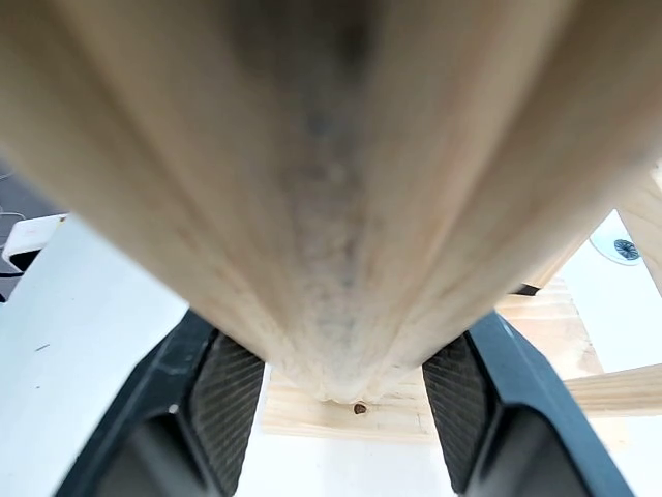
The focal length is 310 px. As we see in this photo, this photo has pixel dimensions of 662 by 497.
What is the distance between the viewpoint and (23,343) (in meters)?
0.23

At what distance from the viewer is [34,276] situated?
0.874 ft

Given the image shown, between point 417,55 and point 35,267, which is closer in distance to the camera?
point 417,55

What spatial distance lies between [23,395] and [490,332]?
299mm

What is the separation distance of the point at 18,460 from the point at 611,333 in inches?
17.50

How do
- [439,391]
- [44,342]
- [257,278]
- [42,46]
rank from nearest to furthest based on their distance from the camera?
1. [42,46]
2. [257,278]
3. [439,391]
4. [44,342]

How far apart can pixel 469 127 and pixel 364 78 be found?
13 millimetres

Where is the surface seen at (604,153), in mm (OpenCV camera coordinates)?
(32, -13, 38)

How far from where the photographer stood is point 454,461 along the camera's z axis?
0.07 m

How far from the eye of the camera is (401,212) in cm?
4.3

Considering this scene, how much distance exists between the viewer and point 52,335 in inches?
9.38

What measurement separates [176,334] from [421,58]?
65mm

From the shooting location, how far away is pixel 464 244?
0.05m

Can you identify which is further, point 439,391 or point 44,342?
point 44,342

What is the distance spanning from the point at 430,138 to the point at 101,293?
0.31 meters

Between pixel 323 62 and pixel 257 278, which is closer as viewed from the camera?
pixel 323 62

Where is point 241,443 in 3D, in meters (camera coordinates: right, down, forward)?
(-0.023, 0.044, 0.074)

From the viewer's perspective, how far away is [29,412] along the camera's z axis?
20.7 centimetres

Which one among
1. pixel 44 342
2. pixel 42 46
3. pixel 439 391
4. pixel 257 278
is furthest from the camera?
pixel 44 342

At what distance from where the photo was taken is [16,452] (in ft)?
0.63

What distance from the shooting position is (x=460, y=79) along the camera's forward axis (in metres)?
0.03

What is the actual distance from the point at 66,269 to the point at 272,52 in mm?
333

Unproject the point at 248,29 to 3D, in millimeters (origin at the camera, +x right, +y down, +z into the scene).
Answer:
(-9, -22, 31)
